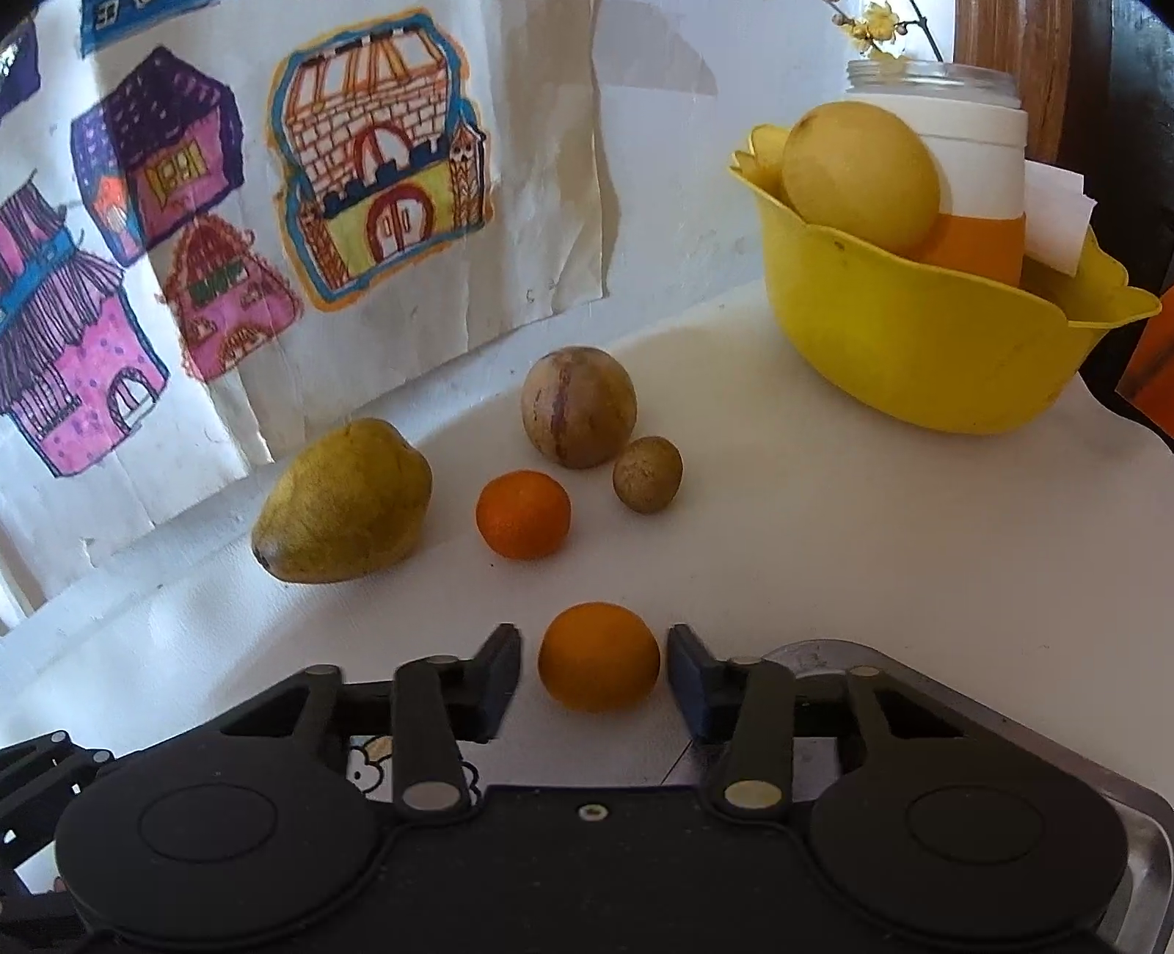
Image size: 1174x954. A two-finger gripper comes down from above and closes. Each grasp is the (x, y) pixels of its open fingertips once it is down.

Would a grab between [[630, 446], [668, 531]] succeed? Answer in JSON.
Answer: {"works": false, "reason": "blocked"}

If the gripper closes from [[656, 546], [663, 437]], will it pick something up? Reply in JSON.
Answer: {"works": true}

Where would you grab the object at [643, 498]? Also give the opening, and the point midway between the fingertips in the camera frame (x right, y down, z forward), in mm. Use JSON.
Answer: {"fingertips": [[589, 484], [708, 488]], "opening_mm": 47, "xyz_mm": [22, -8, 214]}

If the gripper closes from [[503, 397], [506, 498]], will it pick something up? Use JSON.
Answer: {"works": false, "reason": "finger_hits_object"}

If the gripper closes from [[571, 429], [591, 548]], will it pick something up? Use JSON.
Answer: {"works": false, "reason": "slips"}

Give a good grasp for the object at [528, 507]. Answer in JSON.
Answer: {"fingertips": [[462, 531], [594, 520]]}

